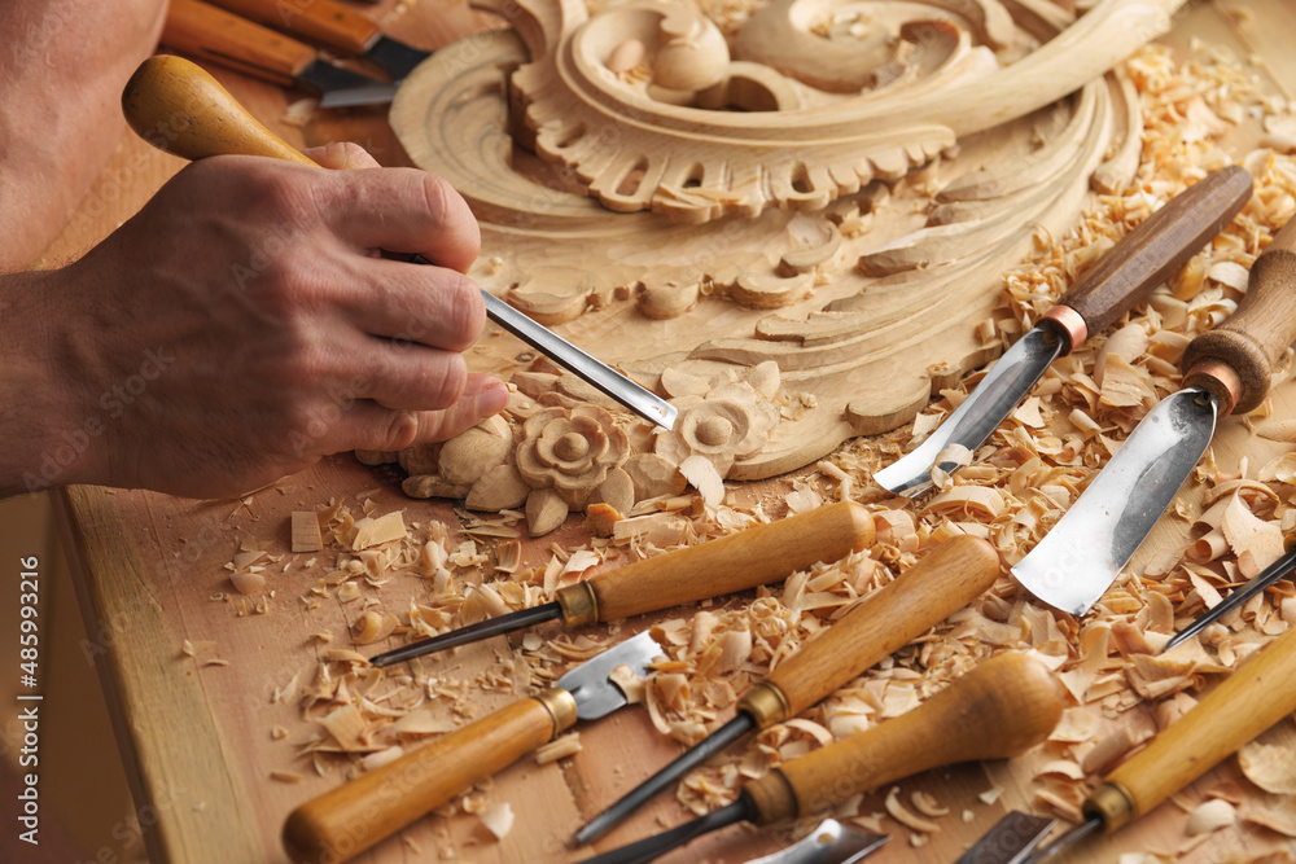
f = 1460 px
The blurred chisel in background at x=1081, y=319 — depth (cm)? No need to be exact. 59 centimeters
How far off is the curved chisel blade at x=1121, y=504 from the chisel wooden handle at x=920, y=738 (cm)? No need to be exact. 14 centimeters
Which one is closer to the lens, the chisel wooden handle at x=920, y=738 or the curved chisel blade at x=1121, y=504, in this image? The chisel wooden handle
